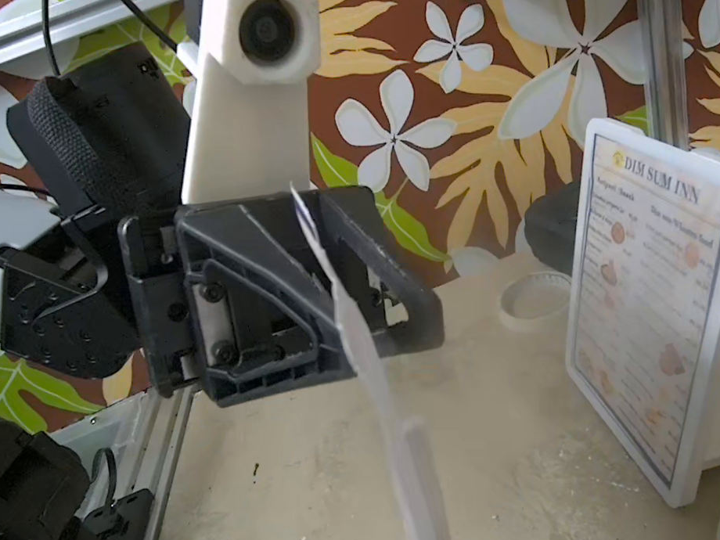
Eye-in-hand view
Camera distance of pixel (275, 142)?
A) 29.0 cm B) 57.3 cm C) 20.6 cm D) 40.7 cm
C
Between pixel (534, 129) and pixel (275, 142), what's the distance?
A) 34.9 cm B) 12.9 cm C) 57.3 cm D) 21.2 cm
C
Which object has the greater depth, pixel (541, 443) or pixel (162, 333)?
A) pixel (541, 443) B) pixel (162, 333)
A
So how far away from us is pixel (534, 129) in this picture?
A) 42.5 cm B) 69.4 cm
B
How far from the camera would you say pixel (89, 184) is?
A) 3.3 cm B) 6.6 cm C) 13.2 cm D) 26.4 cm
D
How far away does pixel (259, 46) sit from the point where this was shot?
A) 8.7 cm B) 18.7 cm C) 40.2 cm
B
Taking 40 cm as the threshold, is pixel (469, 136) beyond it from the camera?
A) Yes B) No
A
